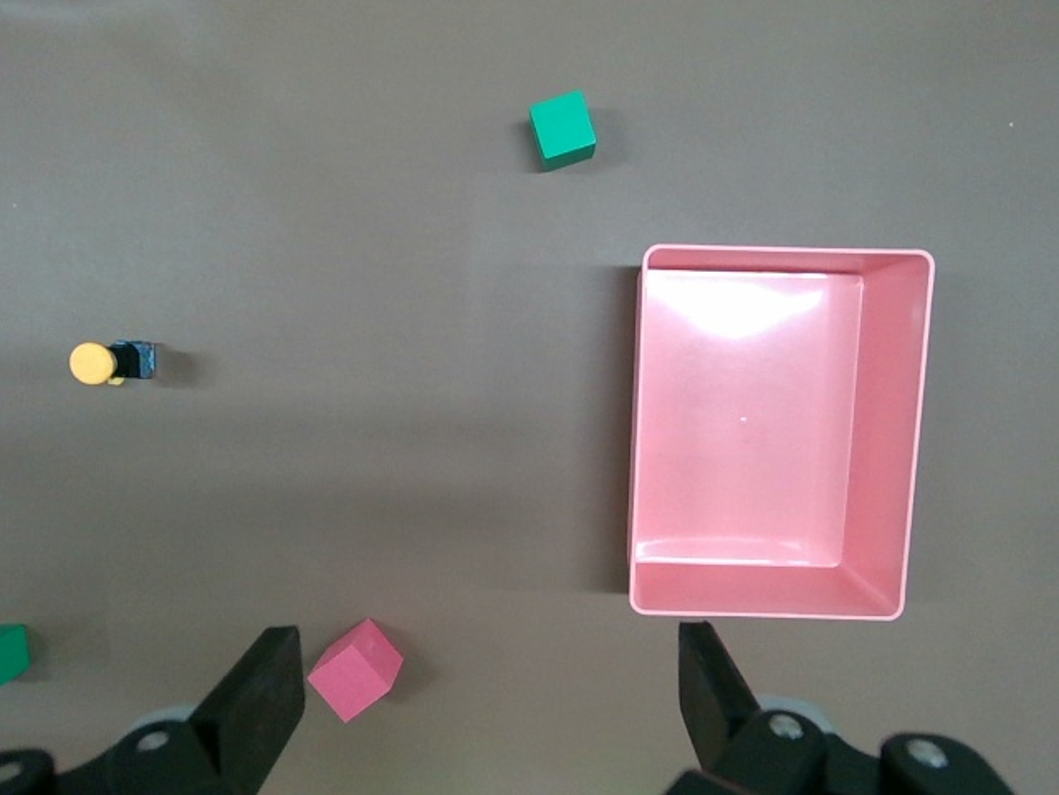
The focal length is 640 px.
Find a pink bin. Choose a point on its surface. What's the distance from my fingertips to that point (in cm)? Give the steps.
Where the fingertips would meet: pixel (491, 633), depth ≈ 16.4 cm
Pink bin: pixel (781, 356), depth ≈ 63.6 cm
Forward = object depth - fingertip depth = 63.6 - 16.4 = 47.2 cm
Right of the fingertips ≈ 25.8 cm
Down from the fingertips ≈ -10.3 cm
Total distance = sqrt(forward^2 + right^2 + down^2) = sqrt(47.2^2 + 25.8^2 + (-10.3)^2) = 54.8 cm
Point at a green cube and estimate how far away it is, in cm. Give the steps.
Position in the image: (560, 120)
Edges: (554, 98), (572, 162)
Size in pixels = sqrt((572 - 554)^2 + (162 - 98)^2) = 66 px
True size ≈ 5.7 cm
Depth = focal length * true size / size in pixels = 640 * 5.7 / 66 = 55.3 cm
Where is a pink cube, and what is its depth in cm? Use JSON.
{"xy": [358, 666], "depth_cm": 61.3}
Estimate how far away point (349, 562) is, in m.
0.672
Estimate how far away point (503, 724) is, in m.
0.689
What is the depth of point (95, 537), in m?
0.676
